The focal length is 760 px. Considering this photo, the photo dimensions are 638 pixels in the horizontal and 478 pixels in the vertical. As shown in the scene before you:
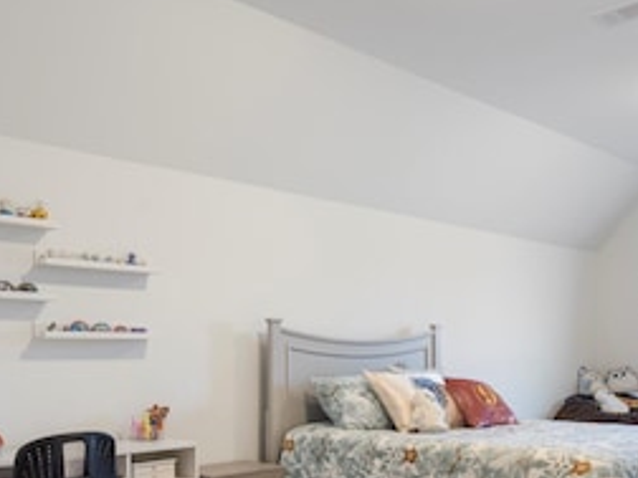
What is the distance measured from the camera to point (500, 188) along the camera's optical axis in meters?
5.80

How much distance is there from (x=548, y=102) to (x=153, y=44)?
2519mm

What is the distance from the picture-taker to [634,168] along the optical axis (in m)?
6.53

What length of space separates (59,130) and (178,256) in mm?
862

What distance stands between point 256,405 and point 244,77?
1830 millimetres

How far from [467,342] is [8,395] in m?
3.42

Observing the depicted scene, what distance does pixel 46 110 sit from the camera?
12.3ft

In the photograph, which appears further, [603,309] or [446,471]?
[603,309]

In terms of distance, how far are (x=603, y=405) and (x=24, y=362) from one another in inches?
177

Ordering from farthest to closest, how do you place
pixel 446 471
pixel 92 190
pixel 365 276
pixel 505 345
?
pixel 505 345 → pixel 365 276 → pixel 92 190 → pixel 446 471

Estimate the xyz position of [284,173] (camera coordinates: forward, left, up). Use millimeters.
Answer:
(4708, 185, 369)

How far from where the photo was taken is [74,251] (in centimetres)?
387

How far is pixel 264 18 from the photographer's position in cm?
388

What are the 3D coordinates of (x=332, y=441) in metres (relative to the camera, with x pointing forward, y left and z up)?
(4.00, -0.08, -1.10)

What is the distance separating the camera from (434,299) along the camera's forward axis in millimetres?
5646

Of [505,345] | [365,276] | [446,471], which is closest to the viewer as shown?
[446,471]

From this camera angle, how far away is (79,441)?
9.57 feet

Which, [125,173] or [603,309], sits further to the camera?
[603,309]

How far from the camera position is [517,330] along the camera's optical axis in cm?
630

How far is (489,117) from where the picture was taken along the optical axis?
203 inches

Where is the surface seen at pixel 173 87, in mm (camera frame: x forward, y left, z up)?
(3964, 689, 713)

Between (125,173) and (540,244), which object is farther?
(540,244)

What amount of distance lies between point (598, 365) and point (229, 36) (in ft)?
16.0
